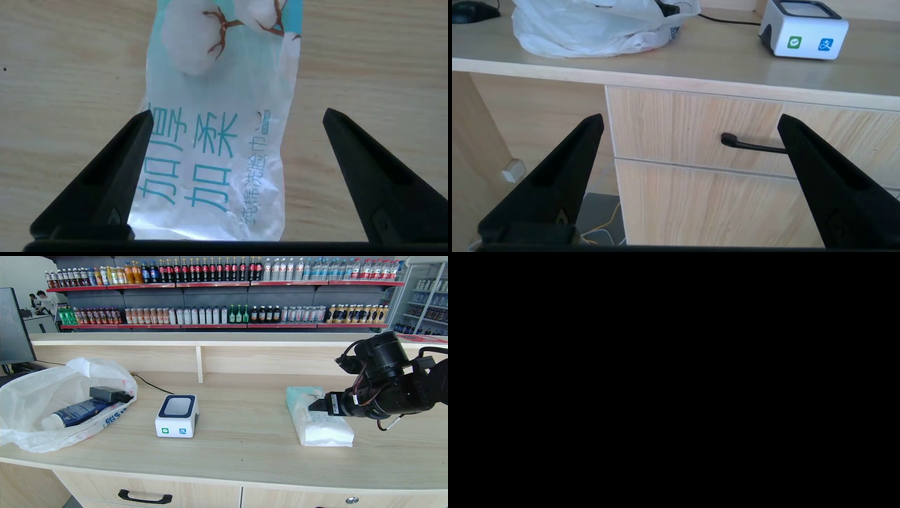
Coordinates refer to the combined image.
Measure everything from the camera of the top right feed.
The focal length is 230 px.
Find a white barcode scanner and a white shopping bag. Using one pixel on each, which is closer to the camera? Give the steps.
White barcode scanner: pixel (804, 36), depth ≈ 32.2 cm
White shopping bag: pixel (592, 27), depth ≈ 27.9 cm
Depths: 27.9 < 32.2
Closer: white shopping bag
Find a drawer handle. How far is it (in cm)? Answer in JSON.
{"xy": [753, 145], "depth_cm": 32.2}
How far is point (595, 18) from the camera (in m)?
0.28
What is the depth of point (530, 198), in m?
0.07
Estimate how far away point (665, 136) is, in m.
0.34
